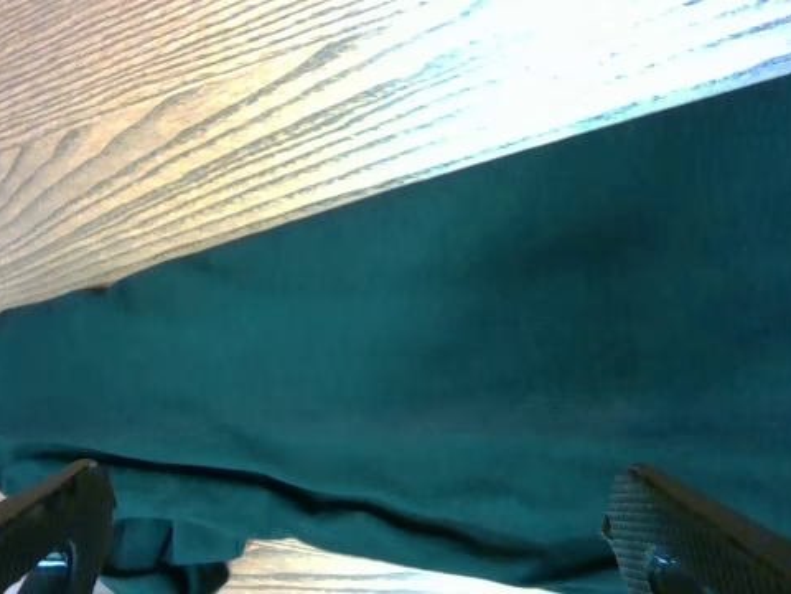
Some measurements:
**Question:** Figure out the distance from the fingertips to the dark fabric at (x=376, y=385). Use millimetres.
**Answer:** 182 millimetres

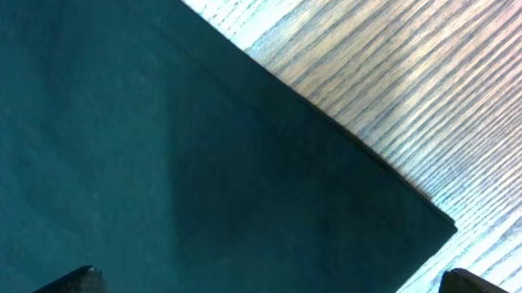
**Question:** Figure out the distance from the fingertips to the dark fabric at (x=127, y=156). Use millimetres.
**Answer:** 119 millimetres

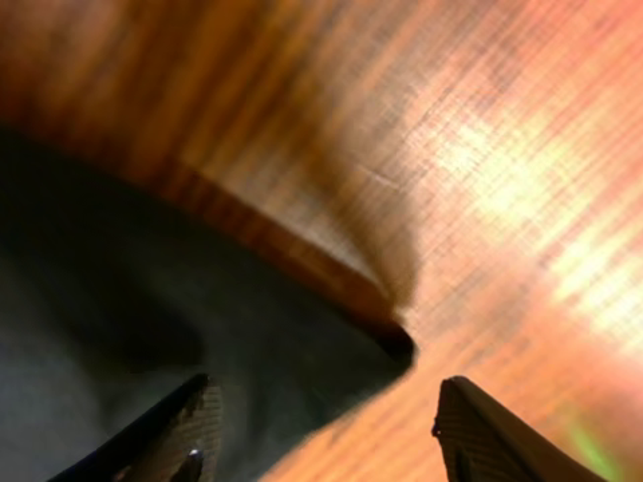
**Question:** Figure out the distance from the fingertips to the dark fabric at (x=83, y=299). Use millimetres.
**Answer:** 55 millimetres

